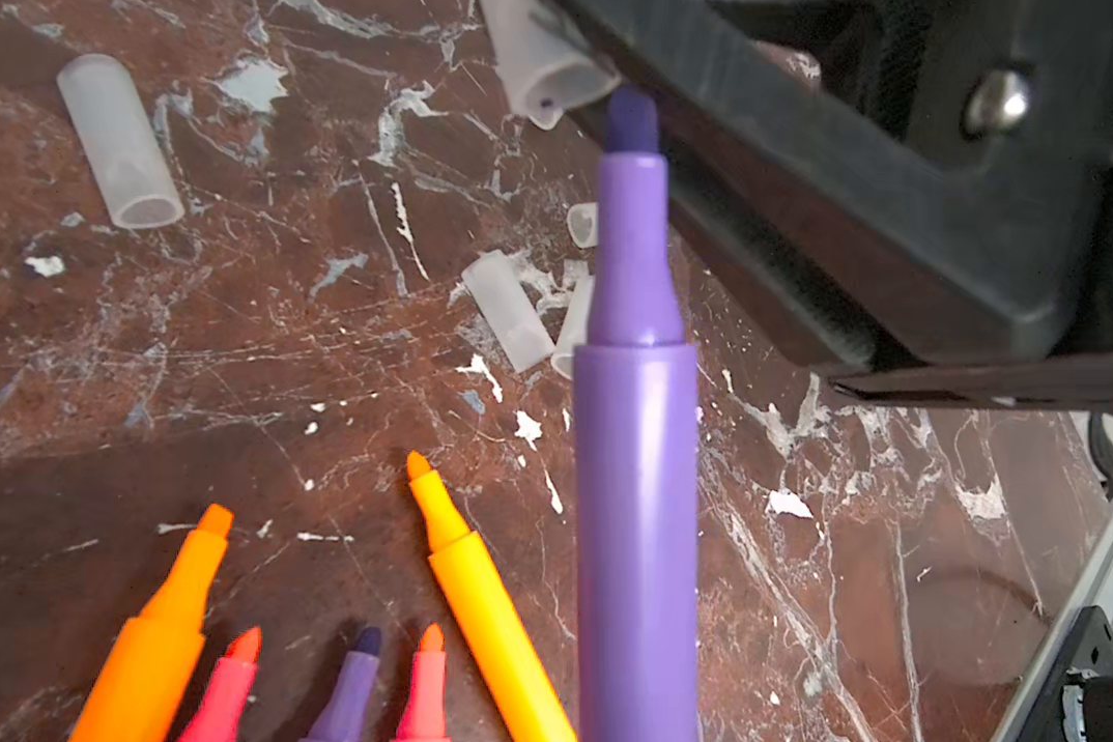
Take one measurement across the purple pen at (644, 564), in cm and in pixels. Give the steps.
Physical size ≈ 1.3 cm
Endpoints: (578, 565), (696, 564)
Size in pixels = √((696 − 578)² + (565 − 564)²) = 118 px
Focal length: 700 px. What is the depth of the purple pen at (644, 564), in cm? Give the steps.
Depth = focal length × physical size ÷ size in pixels = 700 × 1.3 ÷ 118 = 7.7 cm
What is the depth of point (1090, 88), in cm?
7.8
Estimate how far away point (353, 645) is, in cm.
17.8
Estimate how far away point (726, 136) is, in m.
0.081
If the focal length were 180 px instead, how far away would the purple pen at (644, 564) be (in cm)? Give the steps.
Depth = focal length × physical size ÷ size in pixels = 180 × 1.3 ÷ 118 = 2.0 cm
